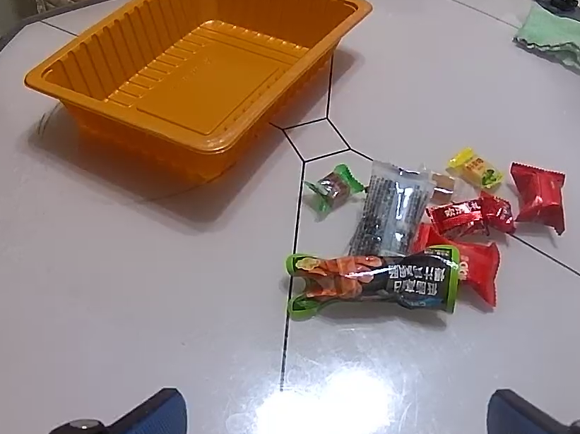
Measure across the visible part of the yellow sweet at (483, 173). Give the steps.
Actual size: about 4.8 cm
Endpoints: (452, 157), (501, 183)
Size in pixels = sqrt((501 - 452)^2 + (183 - 157)^2) = 55 px
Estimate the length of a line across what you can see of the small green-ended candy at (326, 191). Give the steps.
Actual size: about 4.3 cm
Endpoints: (307, 204), (353, 175)
Size in pixels = sqrt((353 - 307)^2 + (204 - 175)^2) = 54 px
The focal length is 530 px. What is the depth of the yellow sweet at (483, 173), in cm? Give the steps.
Distance = focal length * actual size / size in pixels = 530 * 4.8 / 55 = 46.3 cm
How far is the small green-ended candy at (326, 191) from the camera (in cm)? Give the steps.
Distance = focal length * actual size / size in pixels = 530 * 4.3 / 54 = 42.2 cm
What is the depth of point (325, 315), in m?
0.358
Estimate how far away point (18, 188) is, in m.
0.388
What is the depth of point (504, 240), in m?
0.414
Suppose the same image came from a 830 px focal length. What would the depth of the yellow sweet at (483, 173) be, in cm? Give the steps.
Distance = focal length * actual size / size in pixels = 830 * 4.8 / 55 = 72.4 cm
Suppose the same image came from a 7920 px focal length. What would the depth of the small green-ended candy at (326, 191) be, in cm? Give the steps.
Distance = focal length * actual size / size in pixels = 7920 * 4.3 / 54 = 630.7 cm
